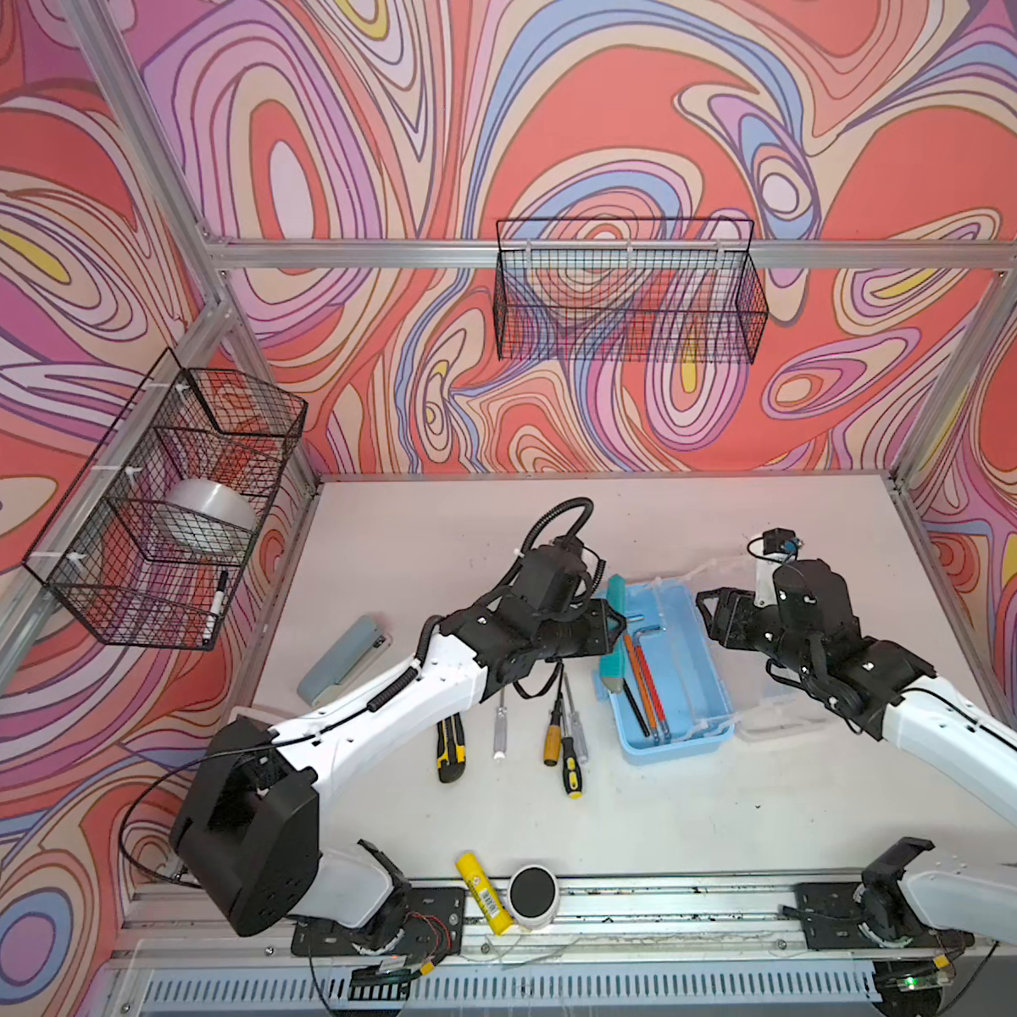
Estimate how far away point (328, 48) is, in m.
0.757
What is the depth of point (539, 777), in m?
0.851
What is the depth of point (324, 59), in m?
0.765
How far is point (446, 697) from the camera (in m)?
0.542
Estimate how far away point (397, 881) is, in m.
0.645
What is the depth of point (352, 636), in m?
0.946
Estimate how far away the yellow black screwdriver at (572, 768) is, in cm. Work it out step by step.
Edges: (572, 737), (572, 800)
Physical size ≈ 8.2 cm
Size in pixels = 800 - 737 = 63 px
Focal length ≈ 620 px
Depth = focal length · physical size / size in pixels = 620 · 8.2 / 63 = 80.7 cm
